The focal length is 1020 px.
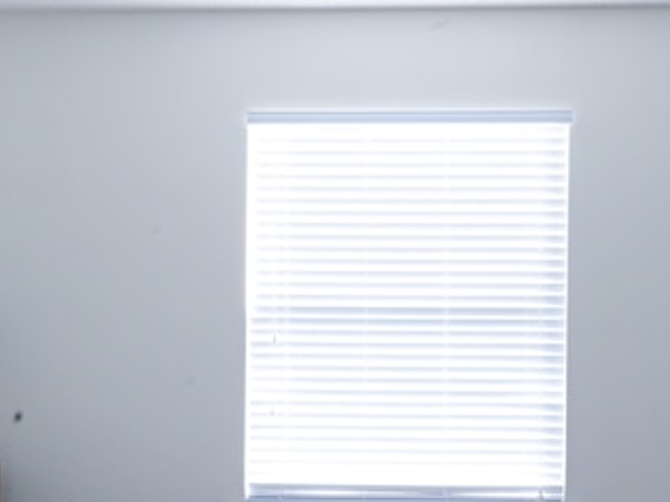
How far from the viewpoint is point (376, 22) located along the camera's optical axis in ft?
12.7

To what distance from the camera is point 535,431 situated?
12.4 feet

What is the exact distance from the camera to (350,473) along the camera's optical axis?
3862 mm

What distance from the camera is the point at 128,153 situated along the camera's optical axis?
399cm

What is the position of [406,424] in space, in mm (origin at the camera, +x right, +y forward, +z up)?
(270, 3841, -660)

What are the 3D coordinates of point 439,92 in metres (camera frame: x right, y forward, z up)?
(0.40, 3.83, 0.60)

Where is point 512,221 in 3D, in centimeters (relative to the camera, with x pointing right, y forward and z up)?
(67, 380, 11)

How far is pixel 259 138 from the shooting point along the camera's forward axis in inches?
155

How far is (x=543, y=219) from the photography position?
378 cm

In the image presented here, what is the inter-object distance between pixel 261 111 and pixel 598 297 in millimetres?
1451

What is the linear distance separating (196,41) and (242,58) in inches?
7.5

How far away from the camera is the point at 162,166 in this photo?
397 cm

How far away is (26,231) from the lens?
4.05 meters

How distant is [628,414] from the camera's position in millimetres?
3709

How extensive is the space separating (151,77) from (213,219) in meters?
0.59

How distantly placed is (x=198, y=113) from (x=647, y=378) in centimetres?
197

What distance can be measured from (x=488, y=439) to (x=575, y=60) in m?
1.46

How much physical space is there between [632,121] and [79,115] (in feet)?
6.88
